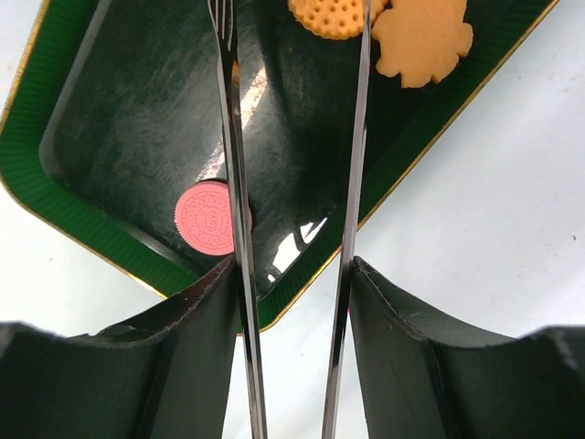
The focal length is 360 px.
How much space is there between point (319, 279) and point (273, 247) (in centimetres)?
3.6

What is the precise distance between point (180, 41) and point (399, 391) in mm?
184

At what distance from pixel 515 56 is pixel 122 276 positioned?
26.0 cm

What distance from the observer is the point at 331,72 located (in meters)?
0.178

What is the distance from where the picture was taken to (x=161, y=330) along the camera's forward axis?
75 millimetres

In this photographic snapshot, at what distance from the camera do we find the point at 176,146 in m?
0.199

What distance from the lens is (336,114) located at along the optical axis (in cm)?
18.5

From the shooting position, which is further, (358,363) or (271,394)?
(271,394)

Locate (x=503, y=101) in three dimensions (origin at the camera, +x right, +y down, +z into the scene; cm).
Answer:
(10.4, -6.1, 17.9)

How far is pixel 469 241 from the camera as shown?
8.13 inches

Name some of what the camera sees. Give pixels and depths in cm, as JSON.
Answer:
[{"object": "round orange cookie", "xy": [331, 14], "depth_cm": 15.9}, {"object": "pink cookie", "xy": [206, 219], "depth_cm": 20.5}]

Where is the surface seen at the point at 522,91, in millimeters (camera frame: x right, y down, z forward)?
(113, -65, 176)

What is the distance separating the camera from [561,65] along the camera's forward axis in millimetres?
171

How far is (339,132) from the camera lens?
18.8cm

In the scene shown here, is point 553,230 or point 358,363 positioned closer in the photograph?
point 358,363

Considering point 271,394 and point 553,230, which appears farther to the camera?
point 271,394

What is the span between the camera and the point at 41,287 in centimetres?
24.7

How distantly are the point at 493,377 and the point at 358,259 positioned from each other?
95 mm
